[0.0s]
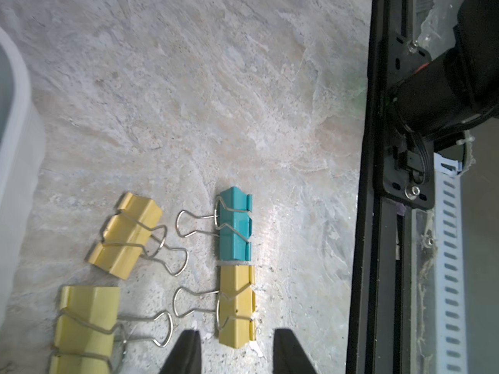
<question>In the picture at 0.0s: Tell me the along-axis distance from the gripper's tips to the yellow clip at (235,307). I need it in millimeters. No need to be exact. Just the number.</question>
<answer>63</answer>
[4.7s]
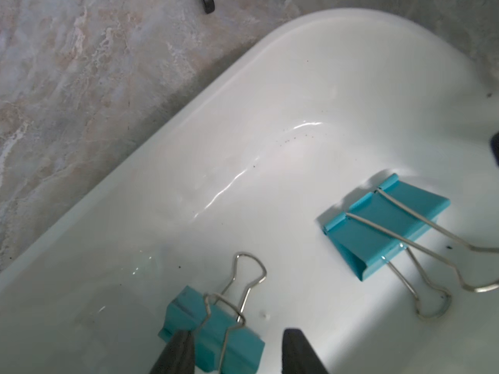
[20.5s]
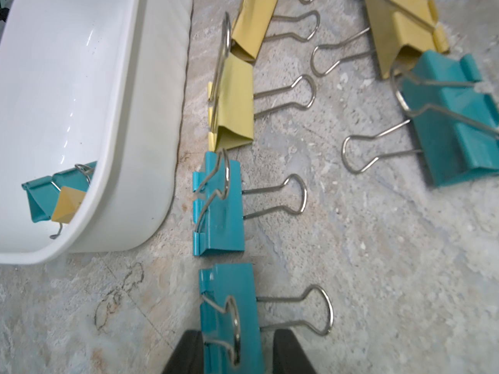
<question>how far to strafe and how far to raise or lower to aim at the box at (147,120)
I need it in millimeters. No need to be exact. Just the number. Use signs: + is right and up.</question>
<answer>-51, +57</answer>
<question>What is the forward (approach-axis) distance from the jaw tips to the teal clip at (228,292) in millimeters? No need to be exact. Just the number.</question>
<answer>27</answer>
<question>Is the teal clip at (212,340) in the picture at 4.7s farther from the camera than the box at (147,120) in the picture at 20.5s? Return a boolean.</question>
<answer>false</answer>
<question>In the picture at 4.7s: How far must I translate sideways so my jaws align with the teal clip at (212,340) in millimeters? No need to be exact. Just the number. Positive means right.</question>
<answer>-12</answer>
